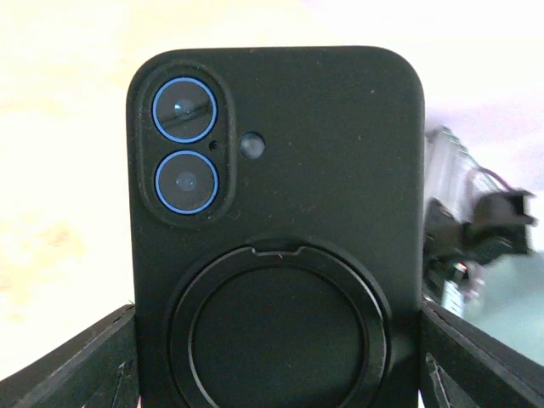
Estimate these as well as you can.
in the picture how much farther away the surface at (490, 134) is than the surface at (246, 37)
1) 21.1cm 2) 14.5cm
1

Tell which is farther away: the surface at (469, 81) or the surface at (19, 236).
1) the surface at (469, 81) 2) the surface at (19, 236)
1

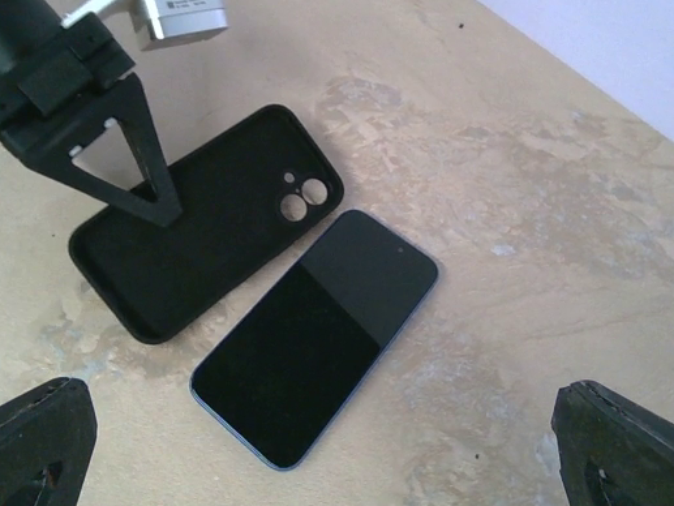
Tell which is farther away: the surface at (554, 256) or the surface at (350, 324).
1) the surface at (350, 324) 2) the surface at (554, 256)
2

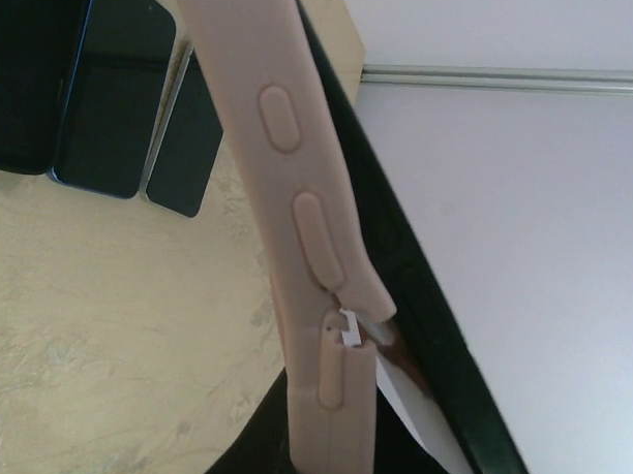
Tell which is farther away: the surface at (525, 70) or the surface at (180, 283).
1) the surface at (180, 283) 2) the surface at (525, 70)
2

